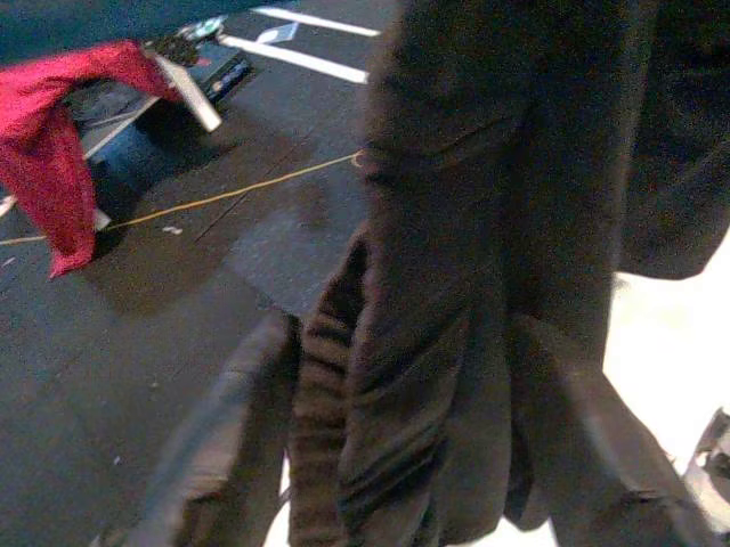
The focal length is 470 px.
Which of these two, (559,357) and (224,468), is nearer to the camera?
(224,468)

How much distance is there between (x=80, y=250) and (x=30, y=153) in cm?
30.4

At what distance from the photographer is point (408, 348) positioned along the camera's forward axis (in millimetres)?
98

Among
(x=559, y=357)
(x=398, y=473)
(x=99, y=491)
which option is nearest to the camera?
(x=559, y=357)

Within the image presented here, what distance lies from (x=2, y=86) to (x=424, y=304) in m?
1.26

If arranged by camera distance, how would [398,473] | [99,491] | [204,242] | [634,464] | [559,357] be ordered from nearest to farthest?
[634,464], [559,357], [398,473], [99,491], [204,242]

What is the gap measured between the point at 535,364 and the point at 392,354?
28mm

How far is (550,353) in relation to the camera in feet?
0.28

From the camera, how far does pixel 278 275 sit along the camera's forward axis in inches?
40.91

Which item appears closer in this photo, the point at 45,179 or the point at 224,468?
the point at 224,468

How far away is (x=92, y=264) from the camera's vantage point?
123.0 cm

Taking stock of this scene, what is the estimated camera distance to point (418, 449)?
109 millimetres

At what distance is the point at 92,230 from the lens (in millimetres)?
1179

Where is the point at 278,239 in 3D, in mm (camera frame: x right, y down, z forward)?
(-212, -80, 1095)

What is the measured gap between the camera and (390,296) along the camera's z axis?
0.302ft

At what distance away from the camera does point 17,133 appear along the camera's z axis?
96.6cm

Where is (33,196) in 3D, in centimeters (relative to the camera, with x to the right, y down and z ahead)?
(-78.3, -18.1, 107.3)

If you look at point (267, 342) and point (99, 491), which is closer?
point (267, 342)

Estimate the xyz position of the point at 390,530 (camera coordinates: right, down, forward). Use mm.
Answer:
(6, 65, 117)

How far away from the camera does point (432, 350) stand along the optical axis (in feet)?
0.33

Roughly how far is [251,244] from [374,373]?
1.06 meters

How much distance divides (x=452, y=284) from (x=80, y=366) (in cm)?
119.1

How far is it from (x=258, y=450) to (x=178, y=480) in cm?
1.3
